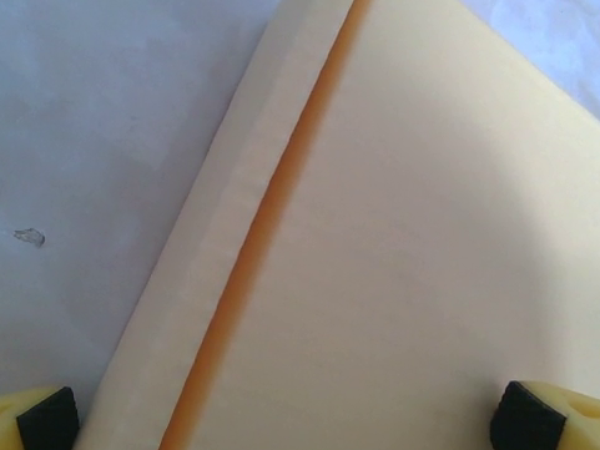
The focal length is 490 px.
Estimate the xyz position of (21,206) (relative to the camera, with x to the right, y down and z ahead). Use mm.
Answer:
(-52, -4, 89)

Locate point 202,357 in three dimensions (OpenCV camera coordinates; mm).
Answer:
(-14, 19, 69)

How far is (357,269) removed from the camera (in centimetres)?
7.9

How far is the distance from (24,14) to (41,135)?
2.3 cm

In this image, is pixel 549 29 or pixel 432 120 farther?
pixel 549 29

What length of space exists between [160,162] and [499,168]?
6.6 cm

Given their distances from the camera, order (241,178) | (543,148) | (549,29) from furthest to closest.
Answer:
(549,29)
(543,148)
(241,178)

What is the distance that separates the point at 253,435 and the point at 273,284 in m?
0.022

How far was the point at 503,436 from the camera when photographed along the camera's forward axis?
0.092 m

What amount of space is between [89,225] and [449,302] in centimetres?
6.9

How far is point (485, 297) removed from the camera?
8.9 cm

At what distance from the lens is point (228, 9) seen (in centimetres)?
10.9

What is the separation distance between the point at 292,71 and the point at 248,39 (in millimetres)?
43

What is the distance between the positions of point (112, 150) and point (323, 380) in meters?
0.061

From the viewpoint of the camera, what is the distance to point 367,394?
0.079 meters

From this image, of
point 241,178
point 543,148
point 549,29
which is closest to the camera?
point 241,178

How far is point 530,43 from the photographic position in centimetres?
15.1

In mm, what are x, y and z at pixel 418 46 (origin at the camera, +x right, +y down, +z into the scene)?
(20, -30, 83)

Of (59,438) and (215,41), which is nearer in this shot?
(59,438)

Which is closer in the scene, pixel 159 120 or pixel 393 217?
pixel 393 217

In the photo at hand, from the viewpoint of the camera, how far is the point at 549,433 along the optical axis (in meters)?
0.077

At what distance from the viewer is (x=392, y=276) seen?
0.081 meters

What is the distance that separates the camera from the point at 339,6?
7.7 centimetres
